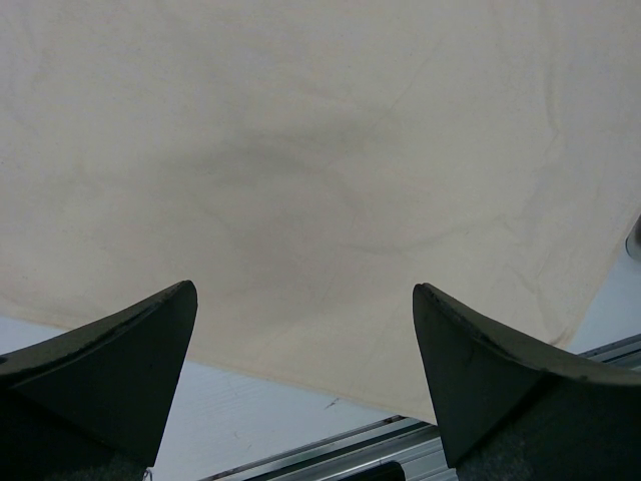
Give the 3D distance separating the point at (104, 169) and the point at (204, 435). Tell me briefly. Approximately 23.6 centimeters.
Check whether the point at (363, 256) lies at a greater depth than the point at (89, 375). Yes
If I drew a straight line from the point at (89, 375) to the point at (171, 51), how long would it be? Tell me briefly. Close to 24.9 centimeters.
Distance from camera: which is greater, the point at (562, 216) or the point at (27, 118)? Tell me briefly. The point at (562, 216) is deeper.
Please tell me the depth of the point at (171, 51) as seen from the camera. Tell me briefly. I'd estimate 26.6 centimeters.
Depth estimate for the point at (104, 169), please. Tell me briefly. Roughly 27.5 centimeters.
